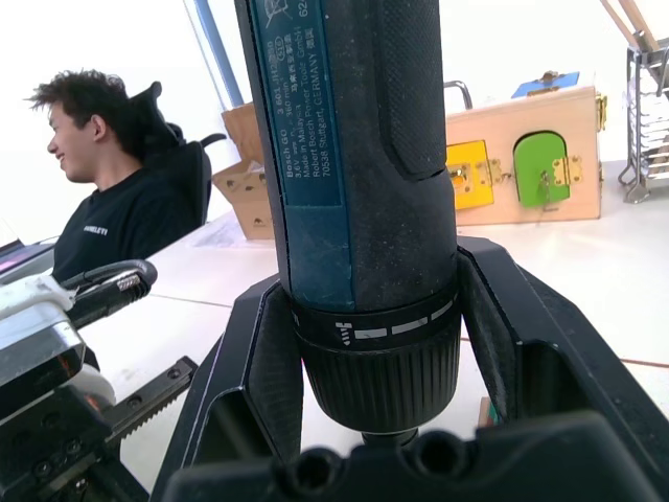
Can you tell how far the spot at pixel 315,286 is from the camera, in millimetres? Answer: Roughly 77 millimetres from the viewpoint.
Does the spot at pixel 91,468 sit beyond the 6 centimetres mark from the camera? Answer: Yes
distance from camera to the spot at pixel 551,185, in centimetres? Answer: I'd say 41.1 centimetres.
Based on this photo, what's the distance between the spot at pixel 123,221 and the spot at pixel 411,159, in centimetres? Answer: Somewhere around 105.7 centimetres.
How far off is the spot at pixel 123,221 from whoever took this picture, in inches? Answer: That's 38.7 inches.
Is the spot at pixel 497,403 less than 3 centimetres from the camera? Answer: No
